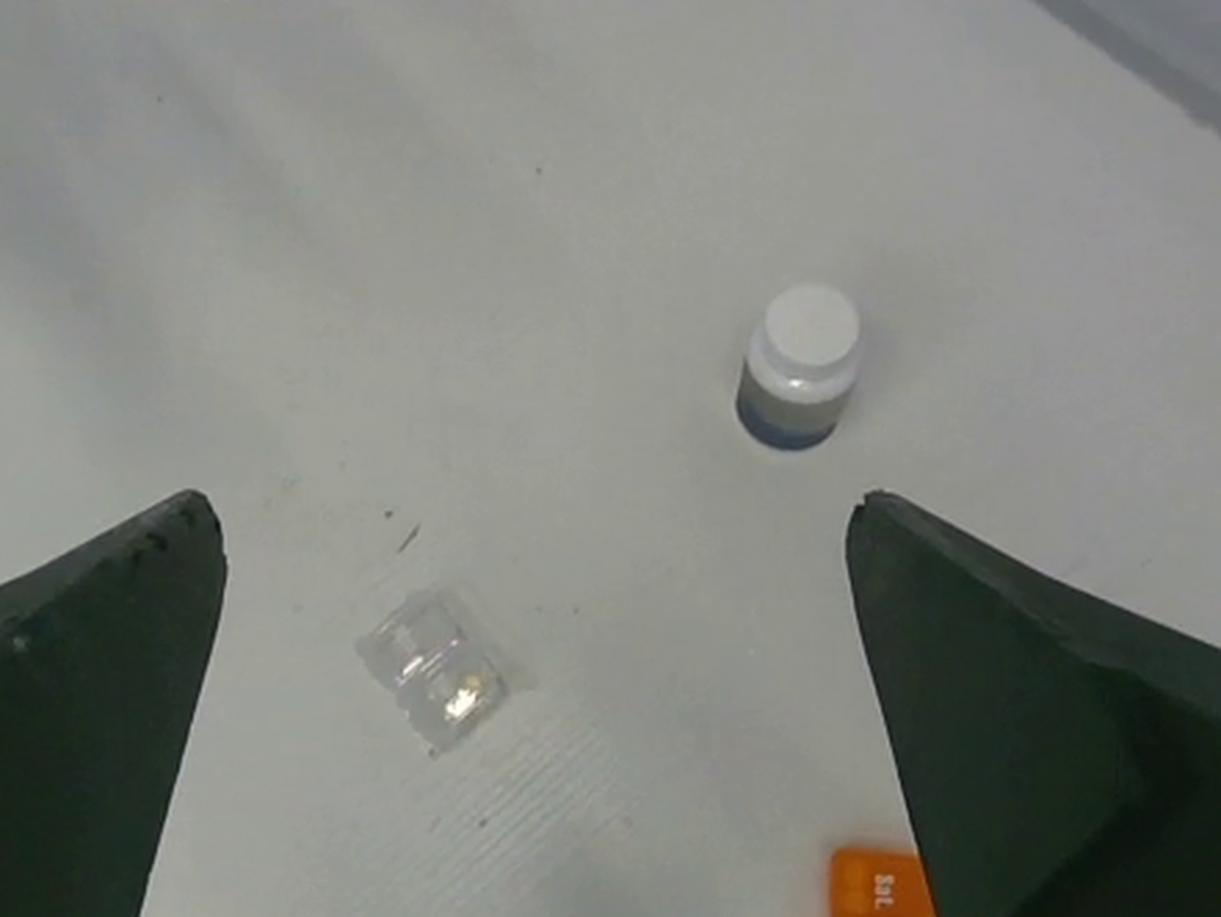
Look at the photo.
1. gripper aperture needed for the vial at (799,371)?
4.7 centimeters
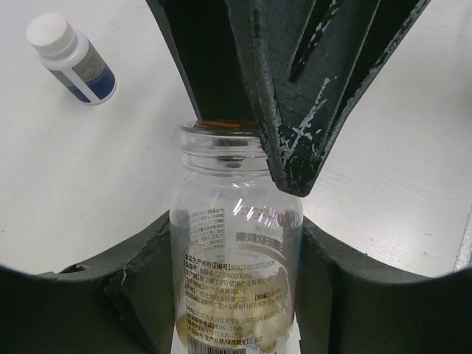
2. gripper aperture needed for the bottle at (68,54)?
4.9 centimeters
